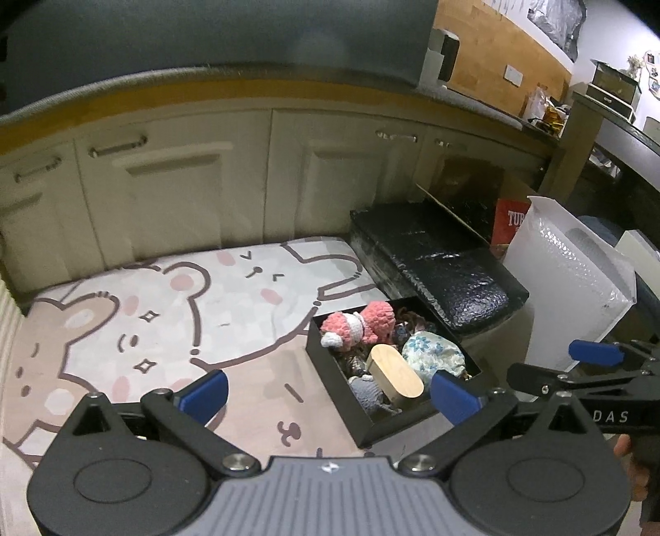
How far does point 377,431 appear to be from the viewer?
34.3 cm

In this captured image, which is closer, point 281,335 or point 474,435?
point 474,435

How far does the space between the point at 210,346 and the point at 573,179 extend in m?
1.144

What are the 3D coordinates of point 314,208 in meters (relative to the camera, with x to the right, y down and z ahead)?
(-0.032, -0.197, 0.641)

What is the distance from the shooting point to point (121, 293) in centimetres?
48.0

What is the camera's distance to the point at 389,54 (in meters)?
0.400

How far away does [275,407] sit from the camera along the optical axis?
0.386 m

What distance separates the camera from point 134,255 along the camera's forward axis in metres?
0.526

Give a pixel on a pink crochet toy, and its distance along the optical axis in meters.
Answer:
[359, 324], 0.416 meters

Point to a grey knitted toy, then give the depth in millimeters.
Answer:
[366, 393], 364 millimeters

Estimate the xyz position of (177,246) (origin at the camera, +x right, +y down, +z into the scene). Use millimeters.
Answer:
(-307, -109, 564)

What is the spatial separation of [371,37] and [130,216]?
1.737ft

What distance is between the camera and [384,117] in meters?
0.533

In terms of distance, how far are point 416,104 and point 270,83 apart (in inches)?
11.76

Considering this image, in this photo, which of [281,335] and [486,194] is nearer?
[281,335]

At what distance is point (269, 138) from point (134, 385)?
18.16 inches

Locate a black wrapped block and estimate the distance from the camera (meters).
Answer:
[437,268], 0.541 meters

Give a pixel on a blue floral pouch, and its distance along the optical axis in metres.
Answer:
(433, 356), 0.411 metres

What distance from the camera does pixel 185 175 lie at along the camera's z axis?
47.0 cm

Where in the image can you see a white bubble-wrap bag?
[573, 284]

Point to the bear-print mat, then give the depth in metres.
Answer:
(164, 313), 0.469 metres

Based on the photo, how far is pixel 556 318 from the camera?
520 millimetres
